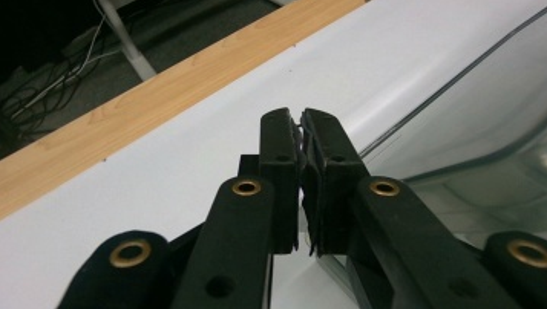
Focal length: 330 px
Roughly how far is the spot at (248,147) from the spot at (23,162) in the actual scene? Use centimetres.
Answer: A straight line from the spot at (248,147) to the spot at (23,162) would be 22.5 centimetres long.
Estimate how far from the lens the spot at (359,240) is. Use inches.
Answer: The spot at (359,240) is at a depth of 3.2 inches.
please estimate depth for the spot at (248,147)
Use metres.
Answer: In camera coordinates, the spot at (248,147) has a depth of 0.256 metres.
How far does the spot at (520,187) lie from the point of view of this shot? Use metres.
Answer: The camera is separated from the spot at (520,187) by 0.191 metres.
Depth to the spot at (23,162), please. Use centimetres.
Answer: From where the picture was taken, the spot at (23,162) is about 31.2 centimetres away.
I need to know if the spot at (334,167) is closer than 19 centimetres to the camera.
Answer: Yes
